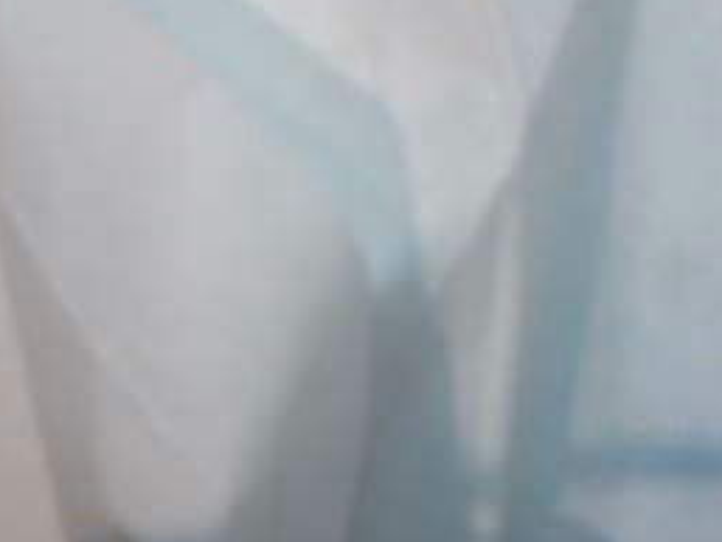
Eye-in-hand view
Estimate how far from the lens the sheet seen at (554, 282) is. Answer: 14.1 centimeters.
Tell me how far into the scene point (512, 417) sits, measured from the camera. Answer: 14.6 centimeters.
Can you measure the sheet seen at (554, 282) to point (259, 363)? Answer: 4.0 centimeters.
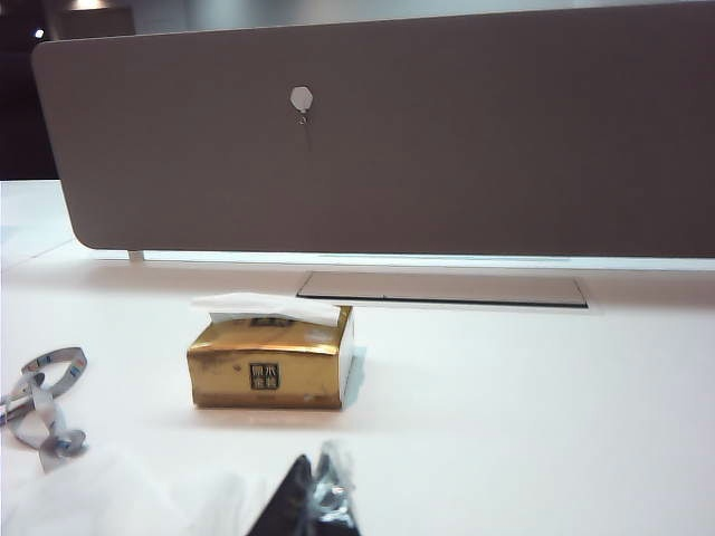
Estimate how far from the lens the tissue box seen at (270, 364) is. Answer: 43.7 centimeters.
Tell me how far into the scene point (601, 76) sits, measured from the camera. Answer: 62.8 centimeters.
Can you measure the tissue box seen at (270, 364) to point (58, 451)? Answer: 17.5 centimeters.
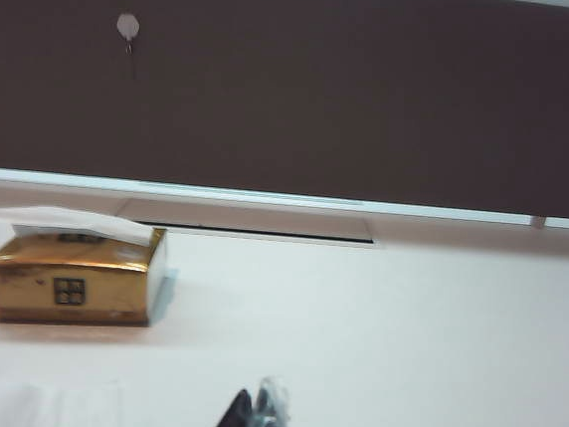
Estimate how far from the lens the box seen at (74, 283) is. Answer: 40.3 centimeters.
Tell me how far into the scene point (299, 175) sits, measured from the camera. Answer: 73.8 centimeters.
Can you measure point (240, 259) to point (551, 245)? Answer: 50.8 centimeters.
